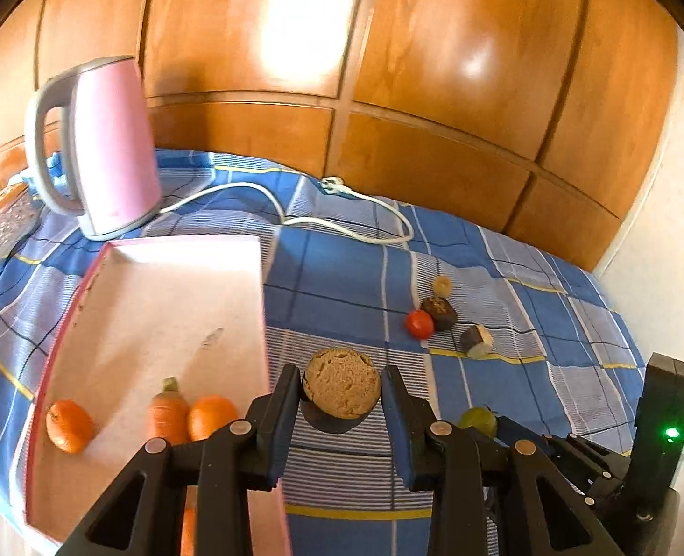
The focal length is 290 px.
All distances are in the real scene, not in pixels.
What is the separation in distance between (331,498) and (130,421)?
0.505 ft

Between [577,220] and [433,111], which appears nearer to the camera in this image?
[433,111]

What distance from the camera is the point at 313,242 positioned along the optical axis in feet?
1.089

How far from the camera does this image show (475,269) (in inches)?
14.85

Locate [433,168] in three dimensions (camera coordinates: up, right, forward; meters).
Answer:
(0.197, 0.164, 0.470)

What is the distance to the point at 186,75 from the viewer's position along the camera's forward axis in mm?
349

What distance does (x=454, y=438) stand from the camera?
0.068 metres

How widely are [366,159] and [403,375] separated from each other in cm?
36.9

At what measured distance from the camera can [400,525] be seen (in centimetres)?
13.7

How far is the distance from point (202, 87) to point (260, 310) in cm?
41.9

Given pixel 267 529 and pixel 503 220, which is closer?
pixel 267 529

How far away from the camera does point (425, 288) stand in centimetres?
34.0

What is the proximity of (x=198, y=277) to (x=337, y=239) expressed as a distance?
0.542 ft

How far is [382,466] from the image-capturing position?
17.1 centimetres

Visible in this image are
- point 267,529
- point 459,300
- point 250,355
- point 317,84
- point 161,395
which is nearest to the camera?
point 267,529

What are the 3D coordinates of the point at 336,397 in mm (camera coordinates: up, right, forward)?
(-46, -2, 105)

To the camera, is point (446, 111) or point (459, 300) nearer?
point (459, 300)

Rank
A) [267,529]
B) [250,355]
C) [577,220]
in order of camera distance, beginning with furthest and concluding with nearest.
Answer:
[577,220] → [250,355] → [267,529]

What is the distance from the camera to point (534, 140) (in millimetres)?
407

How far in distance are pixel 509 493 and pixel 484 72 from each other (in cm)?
53.2

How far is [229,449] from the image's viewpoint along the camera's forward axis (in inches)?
2.46

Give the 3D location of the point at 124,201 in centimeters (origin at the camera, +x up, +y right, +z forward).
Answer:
(10.4, -27.8, 28.3)

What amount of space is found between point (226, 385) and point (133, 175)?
11.53 inches
